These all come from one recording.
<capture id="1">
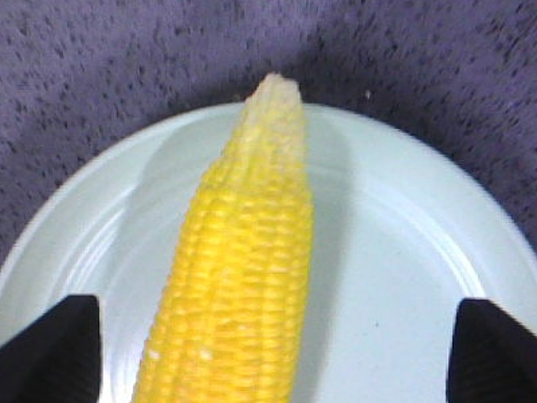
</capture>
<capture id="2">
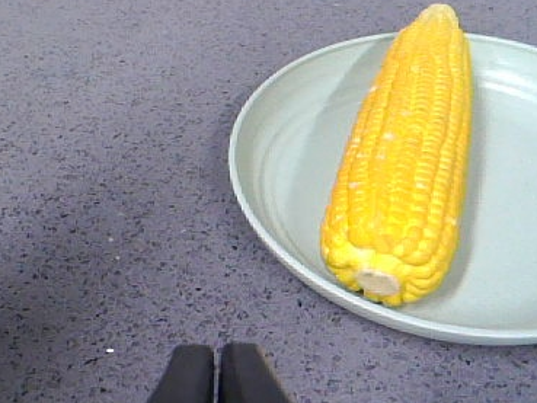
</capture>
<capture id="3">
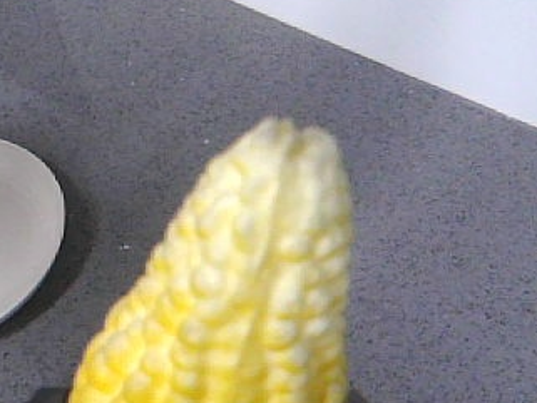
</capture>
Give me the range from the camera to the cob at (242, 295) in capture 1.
178 mm
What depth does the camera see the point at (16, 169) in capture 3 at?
655 mm
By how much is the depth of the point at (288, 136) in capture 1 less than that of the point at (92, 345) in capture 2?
106 mm
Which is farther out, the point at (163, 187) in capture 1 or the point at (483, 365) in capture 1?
the point at (163, 187) in capture 1
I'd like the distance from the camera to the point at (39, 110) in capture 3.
718 mm
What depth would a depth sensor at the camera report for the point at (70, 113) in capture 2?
383 mm
